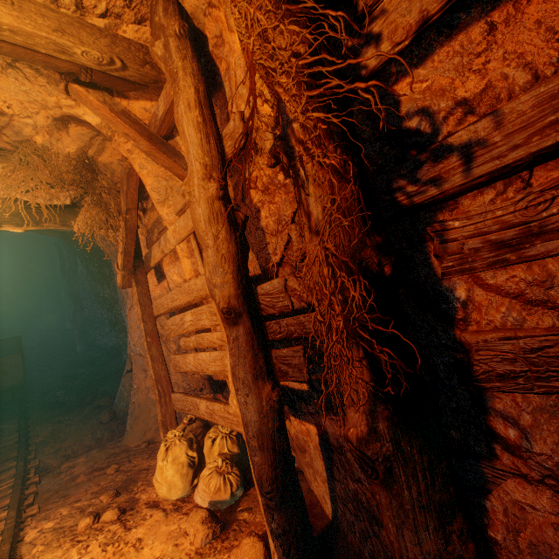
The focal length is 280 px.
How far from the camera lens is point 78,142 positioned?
11.0 feet

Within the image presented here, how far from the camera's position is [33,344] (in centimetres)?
1083

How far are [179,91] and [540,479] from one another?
304 centimetres

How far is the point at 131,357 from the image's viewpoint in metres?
6.45

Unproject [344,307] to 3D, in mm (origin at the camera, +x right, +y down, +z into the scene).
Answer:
(262, 114, 1125)

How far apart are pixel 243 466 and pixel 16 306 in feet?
43.9

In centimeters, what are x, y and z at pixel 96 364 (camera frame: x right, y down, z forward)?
(-614, 286, 938)

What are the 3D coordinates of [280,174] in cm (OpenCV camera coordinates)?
(1, -79, 209)

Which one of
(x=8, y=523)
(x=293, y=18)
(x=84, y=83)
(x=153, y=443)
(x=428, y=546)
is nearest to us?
(x=428, y=546)

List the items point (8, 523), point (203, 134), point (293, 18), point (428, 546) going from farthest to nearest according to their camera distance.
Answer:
point (8, 523) → point (203, 134) → point (293, 18) → point (428, 546)

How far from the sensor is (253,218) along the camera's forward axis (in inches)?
96.3

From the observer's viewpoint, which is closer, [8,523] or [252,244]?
[252,244]

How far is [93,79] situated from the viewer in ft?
8.35

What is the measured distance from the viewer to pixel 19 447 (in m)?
5.45

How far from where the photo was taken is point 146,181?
311 cm

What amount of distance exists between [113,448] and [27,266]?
35.5ft

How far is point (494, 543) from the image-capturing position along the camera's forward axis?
1.12m

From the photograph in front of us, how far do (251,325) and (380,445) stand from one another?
114 centimetres

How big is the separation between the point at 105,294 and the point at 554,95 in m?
9.78

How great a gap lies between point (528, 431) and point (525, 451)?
0.08 m

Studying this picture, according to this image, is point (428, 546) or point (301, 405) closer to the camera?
point (428, 546)

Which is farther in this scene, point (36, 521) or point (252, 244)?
point (36, 521)

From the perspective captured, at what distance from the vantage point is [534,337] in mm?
1016
